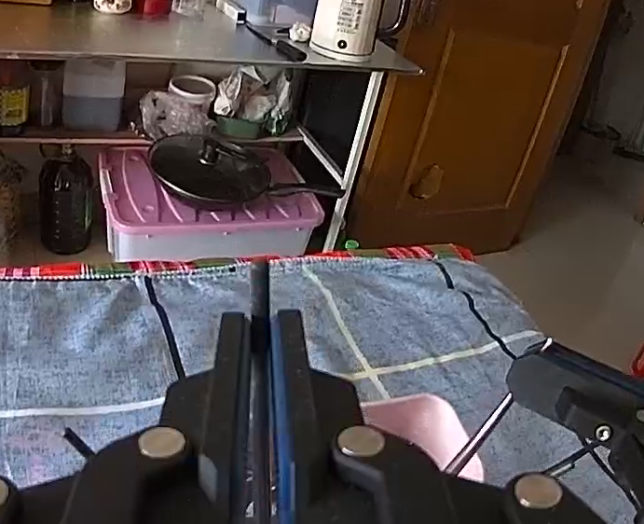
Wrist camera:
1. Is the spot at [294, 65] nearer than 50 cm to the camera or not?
no
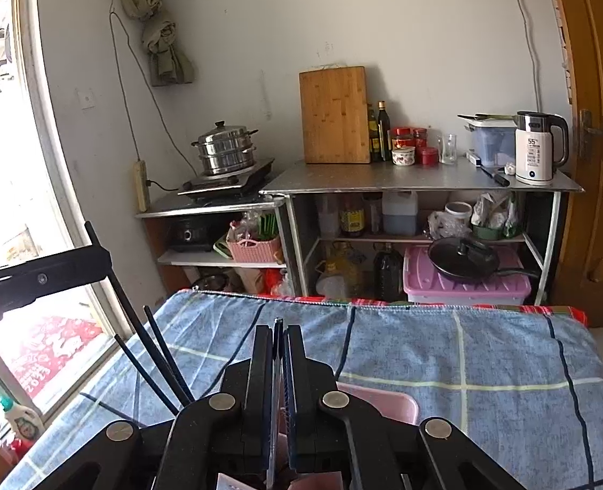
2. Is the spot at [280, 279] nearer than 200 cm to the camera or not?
yes
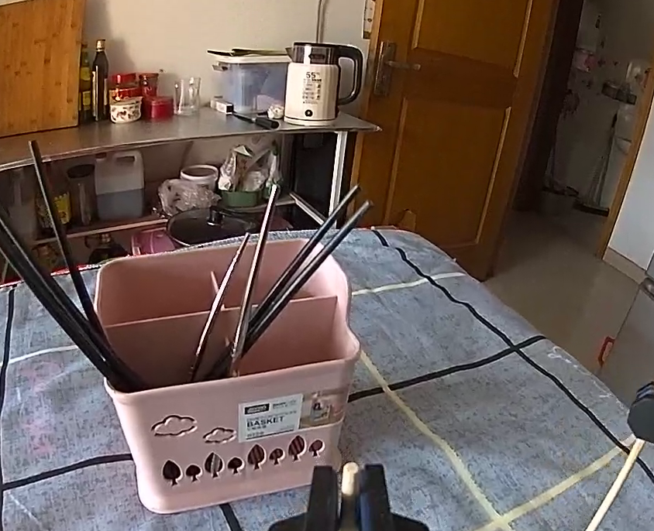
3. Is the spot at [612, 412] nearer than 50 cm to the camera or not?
yes
